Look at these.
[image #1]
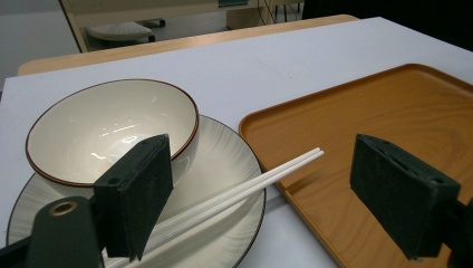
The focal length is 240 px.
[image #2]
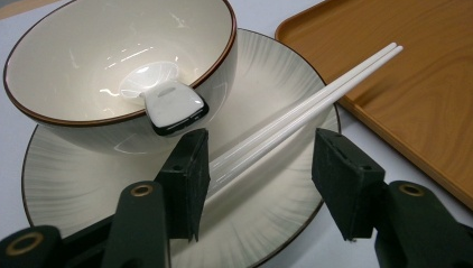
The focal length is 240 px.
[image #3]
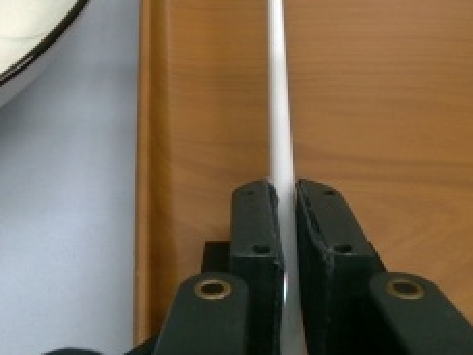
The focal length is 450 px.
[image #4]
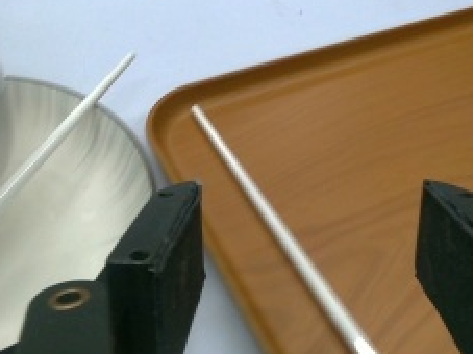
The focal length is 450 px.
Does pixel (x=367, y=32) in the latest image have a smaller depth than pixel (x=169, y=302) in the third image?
no

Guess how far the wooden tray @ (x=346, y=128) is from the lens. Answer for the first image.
around 0.291 m

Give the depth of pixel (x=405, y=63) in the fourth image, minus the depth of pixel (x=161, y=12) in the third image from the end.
0.124 m

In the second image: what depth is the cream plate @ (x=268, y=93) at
around 0.178 m

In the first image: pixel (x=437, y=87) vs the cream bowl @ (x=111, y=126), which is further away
pixel (x=437, y=87)

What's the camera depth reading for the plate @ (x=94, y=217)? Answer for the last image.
around 0.193 m

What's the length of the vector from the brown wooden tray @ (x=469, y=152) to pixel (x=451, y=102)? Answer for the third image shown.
around 0.021 m

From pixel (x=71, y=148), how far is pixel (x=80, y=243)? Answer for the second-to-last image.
around 0.028 m

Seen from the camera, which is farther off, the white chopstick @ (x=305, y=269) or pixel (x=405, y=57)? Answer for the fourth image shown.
pixel (x=405, y=57)

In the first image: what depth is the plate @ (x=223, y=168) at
around 0.229 m

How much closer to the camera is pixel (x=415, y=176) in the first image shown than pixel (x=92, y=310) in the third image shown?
0.032 m

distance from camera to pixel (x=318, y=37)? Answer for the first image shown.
around 0.508 m

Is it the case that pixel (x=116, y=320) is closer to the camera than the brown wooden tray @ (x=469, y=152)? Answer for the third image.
yes

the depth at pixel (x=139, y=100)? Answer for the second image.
around 0.155 m

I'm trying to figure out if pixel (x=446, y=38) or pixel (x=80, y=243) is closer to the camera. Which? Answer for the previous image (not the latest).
pixel (x=80, y=243)

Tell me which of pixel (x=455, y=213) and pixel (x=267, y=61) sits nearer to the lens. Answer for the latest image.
pixel (x=455, y=213)

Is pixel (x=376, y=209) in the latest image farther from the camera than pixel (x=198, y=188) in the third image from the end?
yes

